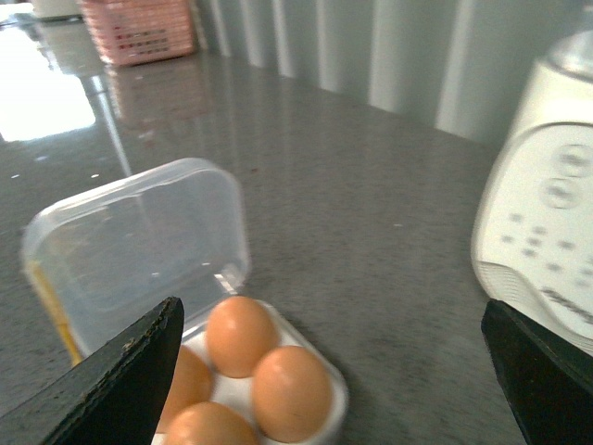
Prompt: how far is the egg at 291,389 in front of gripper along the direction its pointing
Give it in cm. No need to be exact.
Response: ~4 cm

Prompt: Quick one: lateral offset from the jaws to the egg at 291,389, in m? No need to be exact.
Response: 0.01 m to the left

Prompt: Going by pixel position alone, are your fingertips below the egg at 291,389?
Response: no

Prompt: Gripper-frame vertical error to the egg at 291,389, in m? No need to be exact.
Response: 0.08 m down

